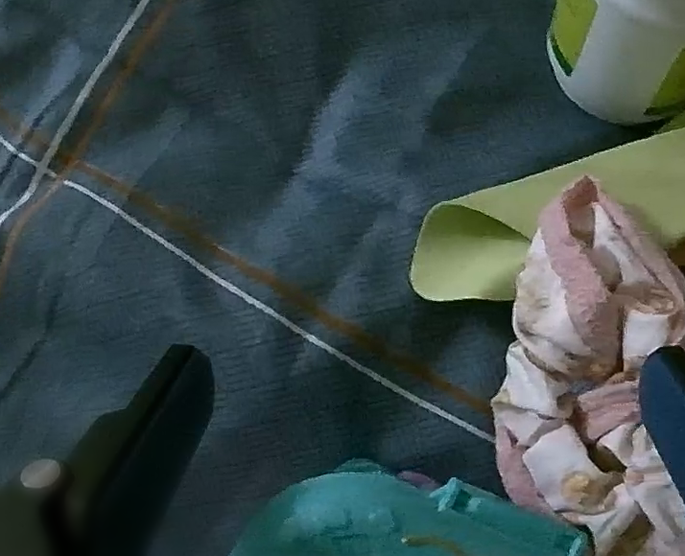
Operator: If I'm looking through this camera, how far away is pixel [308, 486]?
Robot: Somewhere near 102 millimetres.
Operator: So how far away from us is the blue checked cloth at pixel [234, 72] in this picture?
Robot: Looks like 196 millimetres.
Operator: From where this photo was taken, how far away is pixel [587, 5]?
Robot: I'd estimate 148 millimetres.
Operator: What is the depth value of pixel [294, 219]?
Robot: Looks like 184 millimetres.
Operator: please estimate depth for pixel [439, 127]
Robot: The depth is 188 millimetres.
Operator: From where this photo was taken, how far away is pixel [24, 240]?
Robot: Maybe 187 millimetres.
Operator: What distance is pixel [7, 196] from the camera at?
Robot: Estimated at 192 millimetres.
